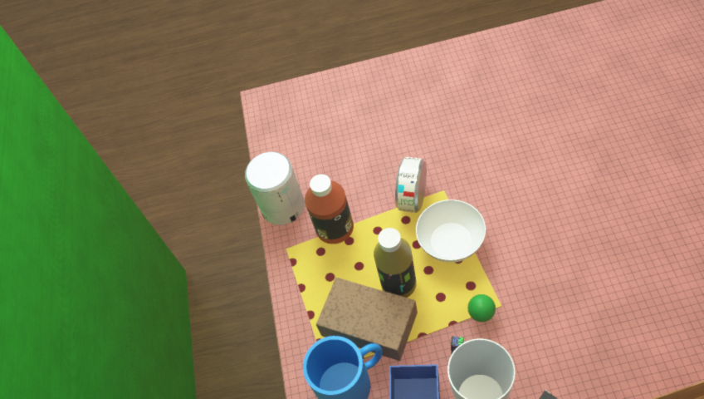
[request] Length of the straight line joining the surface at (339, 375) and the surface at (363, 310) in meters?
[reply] 0.098 metres
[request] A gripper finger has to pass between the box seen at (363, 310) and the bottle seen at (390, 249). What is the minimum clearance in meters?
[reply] 0.010 metres
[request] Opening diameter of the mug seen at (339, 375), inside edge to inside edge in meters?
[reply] 0.070 metres
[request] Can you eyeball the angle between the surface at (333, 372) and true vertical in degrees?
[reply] 89°
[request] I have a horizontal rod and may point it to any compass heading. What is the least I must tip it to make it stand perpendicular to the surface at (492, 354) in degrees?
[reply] 4°
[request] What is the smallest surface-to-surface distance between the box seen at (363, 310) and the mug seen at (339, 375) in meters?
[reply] 0.005 metres
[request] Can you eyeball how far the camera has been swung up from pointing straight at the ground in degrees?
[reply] 33°
